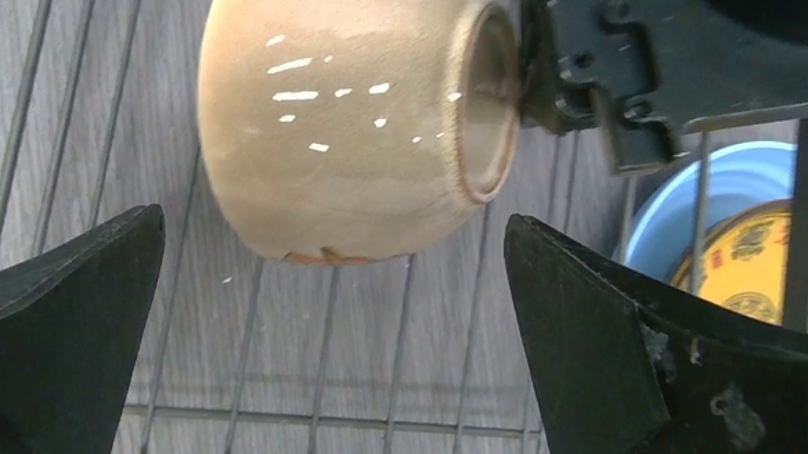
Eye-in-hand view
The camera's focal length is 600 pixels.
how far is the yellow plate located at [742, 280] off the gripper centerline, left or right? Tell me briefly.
About 19.7 centimeters right.

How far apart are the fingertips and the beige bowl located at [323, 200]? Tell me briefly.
The gap is 0.9 centimeters.

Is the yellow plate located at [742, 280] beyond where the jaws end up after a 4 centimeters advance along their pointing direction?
yes

